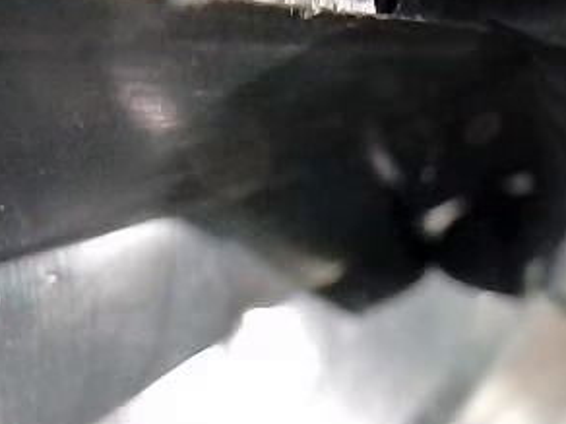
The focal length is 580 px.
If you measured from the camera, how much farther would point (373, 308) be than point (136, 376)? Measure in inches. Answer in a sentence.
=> My estimate is 2.2 inches.
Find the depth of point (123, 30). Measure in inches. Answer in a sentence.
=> I'd estimate 2.6 inches.
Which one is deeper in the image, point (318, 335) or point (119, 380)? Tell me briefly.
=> Point (318, 335), by depth.
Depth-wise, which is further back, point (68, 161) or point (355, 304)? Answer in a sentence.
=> Point (355, 304) is further.
